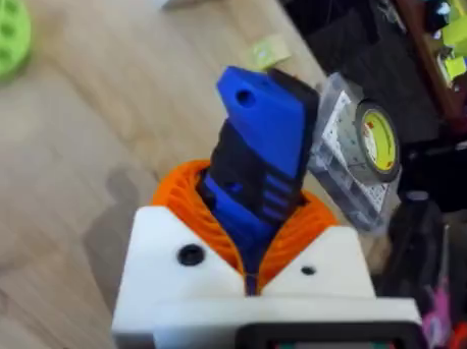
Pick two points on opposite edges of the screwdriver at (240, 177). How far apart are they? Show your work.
True size ~ 4.7 cm
Endpoints: (207, 171), (301, 188)
Size in pixels = sqrt((301 - 207)**2 + (188 - 171)**2) = 96 px
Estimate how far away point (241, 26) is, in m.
0.438
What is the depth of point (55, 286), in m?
0.248
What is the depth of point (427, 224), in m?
0.542
